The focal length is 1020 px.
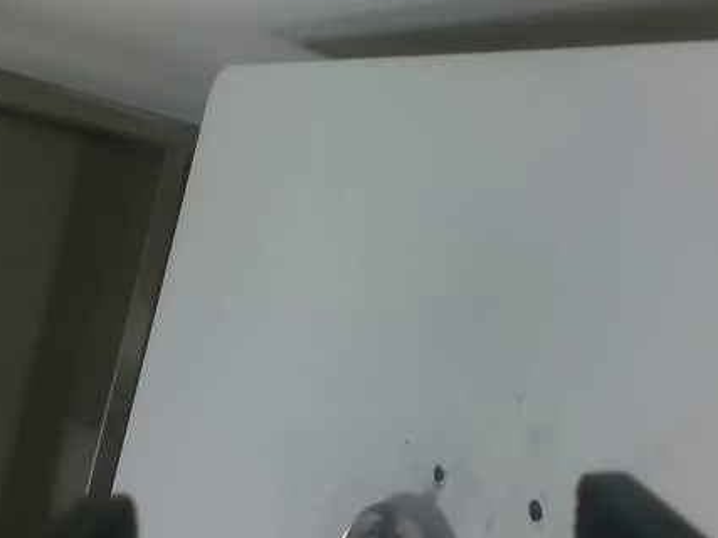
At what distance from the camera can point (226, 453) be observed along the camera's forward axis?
64.2 cm

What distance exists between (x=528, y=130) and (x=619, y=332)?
4.33 inches

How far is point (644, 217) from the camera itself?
393 mm

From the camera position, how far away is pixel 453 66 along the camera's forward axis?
51.6 centimetres

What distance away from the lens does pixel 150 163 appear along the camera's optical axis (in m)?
1.648

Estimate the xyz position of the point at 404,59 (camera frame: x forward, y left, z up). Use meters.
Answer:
(0.556, -0.024, 0.113)

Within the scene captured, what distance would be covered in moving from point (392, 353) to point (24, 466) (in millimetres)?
1306

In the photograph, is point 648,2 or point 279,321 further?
point 279,321

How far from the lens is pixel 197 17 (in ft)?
2.522

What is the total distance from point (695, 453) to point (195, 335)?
16.69 inches

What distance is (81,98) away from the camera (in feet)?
4.817

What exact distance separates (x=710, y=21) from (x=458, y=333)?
0.200 meters

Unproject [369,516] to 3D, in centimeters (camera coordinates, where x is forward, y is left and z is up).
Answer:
(48.3, -0.5, -11.7)

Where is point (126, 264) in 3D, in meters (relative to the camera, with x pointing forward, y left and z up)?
(1.681, 0.384, 0.007)

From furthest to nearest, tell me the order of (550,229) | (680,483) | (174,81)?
(174,81), (550,229), (680,483)

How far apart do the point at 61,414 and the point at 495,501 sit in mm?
1370

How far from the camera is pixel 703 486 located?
35.0cm

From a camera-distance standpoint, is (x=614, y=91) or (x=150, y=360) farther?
(x=150, y=360)

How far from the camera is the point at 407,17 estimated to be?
638mm

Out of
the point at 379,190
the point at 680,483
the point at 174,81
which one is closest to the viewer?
the point at 680,483

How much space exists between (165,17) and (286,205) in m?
0.246

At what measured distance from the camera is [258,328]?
0.638 m

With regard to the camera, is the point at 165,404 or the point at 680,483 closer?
the point at 680,483
